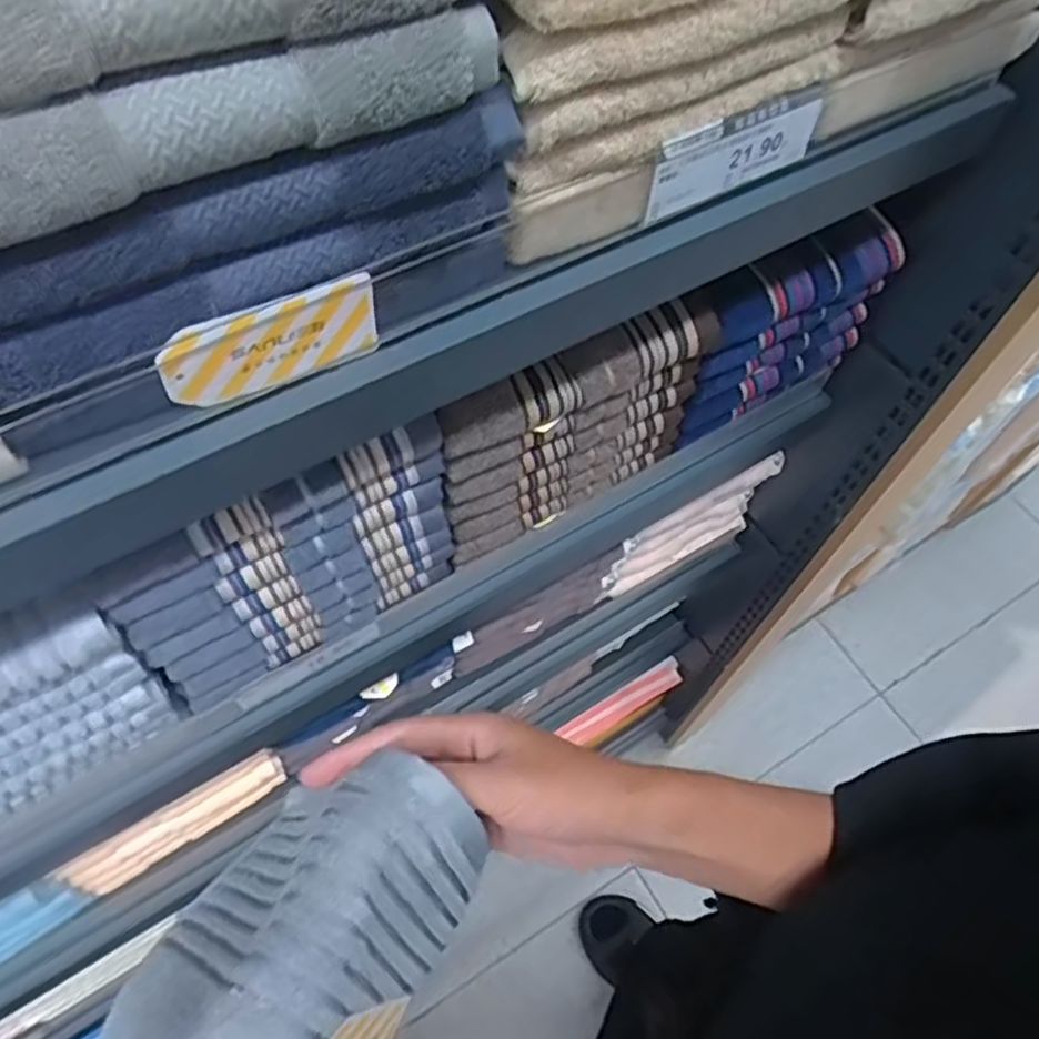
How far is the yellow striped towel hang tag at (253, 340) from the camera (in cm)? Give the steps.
Edges: (160, 381), (375, 313)
Actual span: about 8.8 cm
Span in the image = sqrt((375 - 160)^2 + (381 - 313)^2) = 225 px
Focal length: about 780 px
Depth = focal length * actual span / span in the image = 780 * 8.8 / 225 = 30.5 cm
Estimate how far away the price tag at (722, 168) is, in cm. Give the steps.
Edges: (651, 186), (819, 116)
Actual span: about 8.5 cm
Span in the image = sqrt((819 - 651)^2 + (186 - 116)^2) = 182 px
Depth = focal length * actual span / span in the image = 780 * 8.5 / 182 = 36.4 cm
